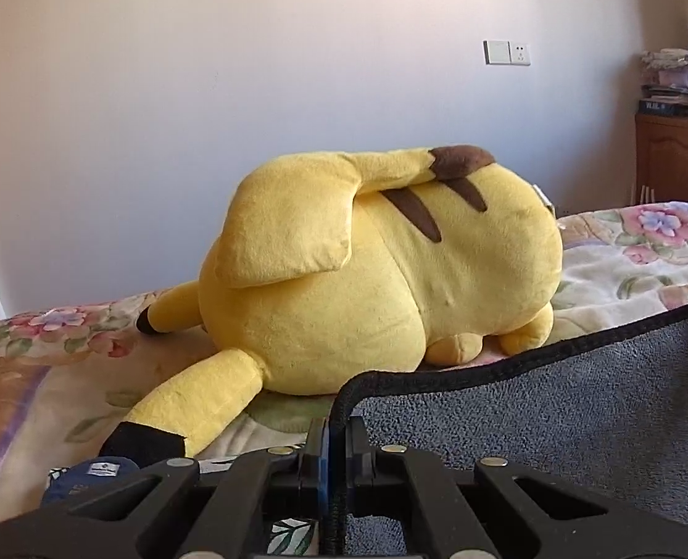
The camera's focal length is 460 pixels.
How far does pixel 235,453 lie from the point of view of this shot? Spell it out. thirty-three centimetres
How far does pixel 78,114 lie from the point of view of this shot? Spell it out. one hundred eighteen centimetres
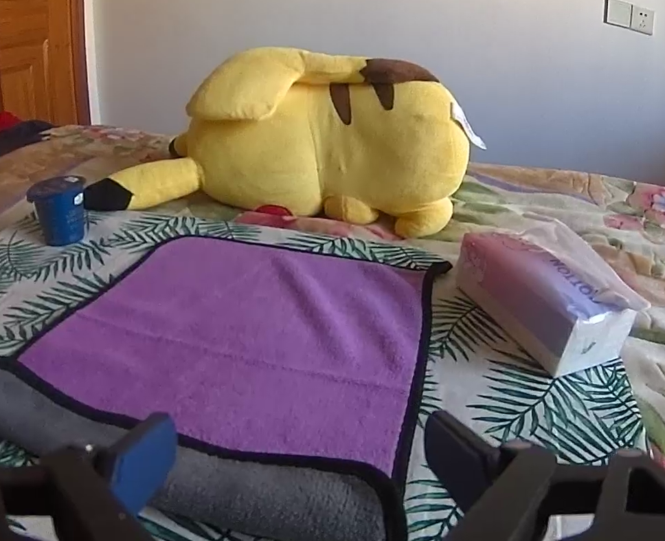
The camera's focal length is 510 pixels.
How far does pixel 317,32 lie from the point of view of this shot? Spell it out. one hundred fifty centimetres
How far does pixel 393,337 lie from the point of view of this shot? Spell it out. thirty-eight centimetres
